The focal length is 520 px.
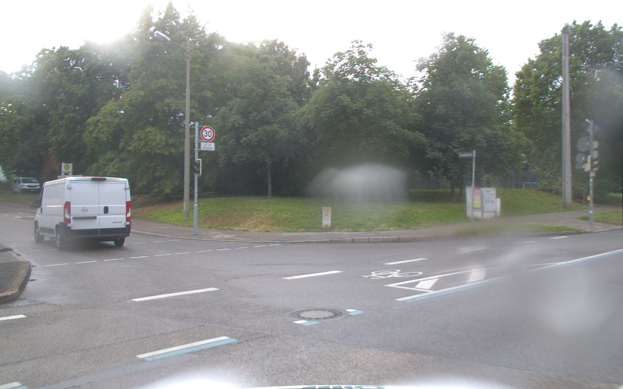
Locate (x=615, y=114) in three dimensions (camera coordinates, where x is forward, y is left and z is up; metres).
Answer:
(37.19, -21.20, 5.21)

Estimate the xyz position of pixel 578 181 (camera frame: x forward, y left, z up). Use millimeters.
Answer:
(37575, -18757, 675)

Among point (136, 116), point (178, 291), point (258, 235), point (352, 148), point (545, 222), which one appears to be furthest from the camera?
point (136, 116)

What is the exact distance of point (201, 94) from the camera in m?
34.8

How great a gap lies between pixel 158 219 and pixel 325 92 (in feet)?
41.2

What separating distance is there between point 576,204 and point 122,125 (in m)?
30.7

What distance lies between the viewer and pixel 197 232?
2108 cm

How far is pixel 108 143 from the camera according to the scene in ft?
135

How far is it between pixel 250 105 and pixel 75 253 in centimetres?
1625

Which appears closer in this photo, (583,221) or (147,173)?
(583,221)

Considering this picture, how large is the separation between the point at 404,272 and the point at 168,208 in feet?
86.0

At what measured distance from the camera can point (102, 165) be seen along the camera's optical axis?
40220mm

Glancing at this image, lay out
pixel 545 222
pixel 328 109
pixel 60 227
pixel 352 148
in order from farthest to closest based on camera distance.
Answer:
pixel 352 148
pixel 328 109
pixel 545 222
pixel 60 227

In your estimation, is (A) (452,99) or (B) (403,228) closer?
(B) (403,228)

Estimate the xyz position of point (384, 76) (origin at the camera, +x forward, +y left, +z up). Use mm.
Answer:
(26561, -3444, 5525)

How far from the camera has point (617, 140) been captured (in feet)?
138

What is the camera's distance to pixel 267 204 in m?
27.3

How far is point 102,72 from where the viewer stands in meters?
44.1

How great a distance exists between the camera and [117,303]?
786 cm

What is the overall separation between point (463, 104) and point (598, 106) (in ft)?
53.5

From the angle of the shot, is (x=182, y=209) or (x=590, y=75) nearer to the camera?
(x=182, y=209)

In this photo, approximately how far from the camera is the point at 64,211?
15927mm

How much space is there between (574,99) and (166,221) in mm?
29151
